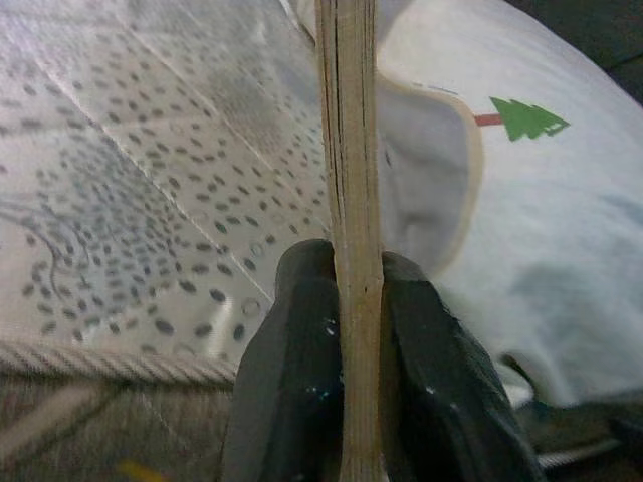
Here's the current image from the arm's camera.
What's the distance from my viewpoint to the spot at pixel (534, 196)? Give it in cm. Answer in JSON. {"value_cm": 24}
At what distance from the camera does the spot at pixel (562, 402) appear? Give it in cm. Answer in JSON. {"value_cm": 25}
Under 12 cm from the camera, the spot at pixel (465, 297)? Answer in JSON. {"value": false}
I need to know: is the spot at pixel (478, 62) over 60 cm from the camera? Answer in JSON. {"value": false}
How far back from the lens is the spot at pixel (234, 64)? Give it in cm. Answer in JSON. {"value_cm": 39}
